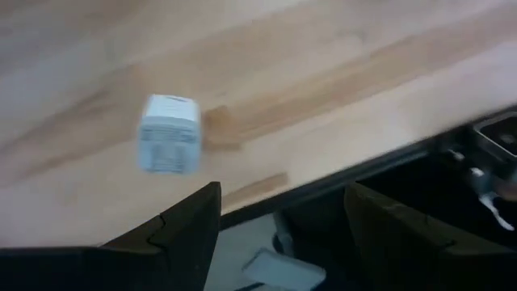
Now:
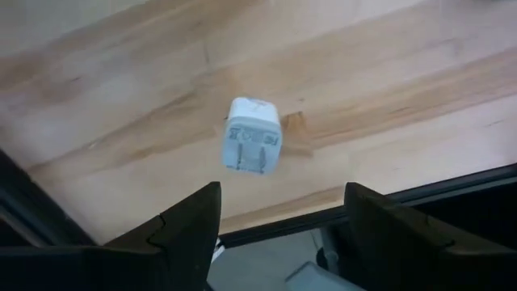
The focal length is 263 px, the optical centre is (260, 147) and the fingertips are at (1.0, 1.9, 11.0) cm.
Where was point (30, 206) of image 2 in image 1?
out of view
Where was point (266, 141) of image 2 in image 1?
[183, 140]
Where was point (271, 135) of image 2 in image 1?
[187, 133]
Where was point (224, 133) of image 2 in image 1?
[137, 135]
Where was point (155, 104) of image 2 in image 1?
[58, 108]
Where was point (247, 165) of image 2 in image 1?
[165, 166]
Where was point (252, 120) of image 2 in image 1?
[165, 119]
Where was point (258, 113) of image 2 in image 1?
[174, 111]
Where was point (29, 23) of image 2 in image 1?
out of view
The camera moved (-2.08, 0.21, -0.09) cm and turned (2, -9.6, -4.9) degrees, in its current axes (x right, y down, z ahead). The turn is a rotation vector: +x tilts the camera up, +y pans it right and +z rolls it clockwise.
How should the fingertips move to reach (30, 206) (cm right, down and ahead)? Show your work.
Same point in image 1: out of view, so can't triangulate
Estimated depth ~ 20.1 cm
Right of the camera ~ -17.9 cm
Down from the camera ~ 4.5 cm
From the fingertips = (right, down, depth) - fingertips = (-17.9, 4.5, 20.1) - (1.0, 1.9, 11.0) = (-18.9, 2.6, 9.1) cm
Is that point where the fingertips would close? no
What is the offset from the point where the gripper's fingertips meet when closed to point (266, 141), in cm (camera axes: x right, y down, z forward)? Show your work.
Same point in image 1: (183, 140)
Lens distortion: small
Without the rotation = (183, 140) rotated by (-2, 9.6, 4.9) degrees = (229, 145)
Disparity in x = 229 - 266 = -37 px
Pixels from centre = 229 - 260 = -31 px
Depth = (focal length * move right - pixels from centre * move ahead) / disparity = (263 * (-2.08) - (-31) * (-0.09)) / (-37) = (-547.04 - 2.79) / (-37) = -549.83 / (-37) = 14.9 cm
Right of the camera = (x - centre x) * depth / focal length = (266 - 260) * 14.9 / 263 = 0.3 cm
Down from the camera = (y - centre y) * depth / focal length = (141 - 147) * 14.9 / 263 = -0.3 cm
From the fingertips = (right, down, depth) - fingertips = (0.3, -0.3, 14.9) - (1.0, 1.9, 11.0) = (-0.7, -2.2, 3.9) cm
Is that point where the fingertips would close? no
